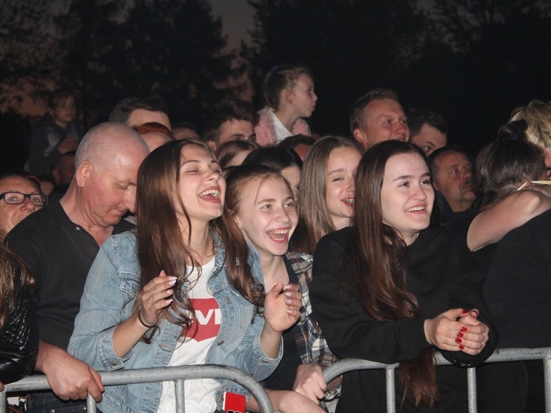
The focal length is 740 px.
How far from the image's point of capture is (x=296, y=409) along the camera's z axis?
3794 millimetres

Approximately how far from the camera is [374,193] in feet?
13.6

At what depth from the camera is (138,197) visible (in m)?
4.25

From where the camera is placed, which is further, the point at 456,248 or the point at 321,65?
the point at 321,65

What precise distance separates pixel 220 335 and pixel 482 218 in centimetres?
180

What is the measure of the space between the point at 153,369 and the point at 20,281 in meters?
0.80

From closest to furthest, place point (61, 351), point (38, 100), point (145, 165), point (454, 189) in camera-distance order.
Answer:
point (61, 351) < point (145, 165) < point (454, 189) < point (38, 100)

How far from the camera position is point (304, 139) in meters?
7.21

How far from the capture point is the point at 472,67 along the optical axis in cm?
3487

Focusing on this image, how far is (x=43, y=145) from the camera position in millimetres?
10287

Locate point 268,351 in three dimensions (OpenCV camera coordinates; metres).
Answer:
(-0.04, 0.80, 4.05)

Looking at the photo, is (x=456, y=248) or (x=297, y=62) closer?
(x=456, y=248)

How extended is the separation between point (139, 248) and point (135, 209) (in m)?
0.37

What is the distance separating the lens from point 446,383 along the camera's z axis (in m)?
3.98

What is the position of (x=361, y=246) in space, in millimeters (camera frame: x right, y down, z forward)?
(473, 218, 4051)

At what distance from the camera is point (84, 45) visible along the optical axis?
32.9 metres

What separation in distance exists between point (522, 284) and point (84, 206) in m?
2.63

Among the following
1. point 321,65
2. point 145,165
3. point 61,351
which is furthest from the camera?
point 321,65

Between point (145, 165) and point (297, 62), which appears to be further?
point (297, 62)

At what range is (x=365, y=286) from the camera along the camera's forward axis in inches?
155

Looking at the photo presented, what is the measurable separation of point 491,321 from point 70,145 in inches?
293

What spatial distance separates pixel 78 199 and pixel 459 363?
2486mm

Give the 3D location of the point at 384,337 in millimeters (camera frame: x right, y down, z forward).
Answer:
(549, 657, 3700)
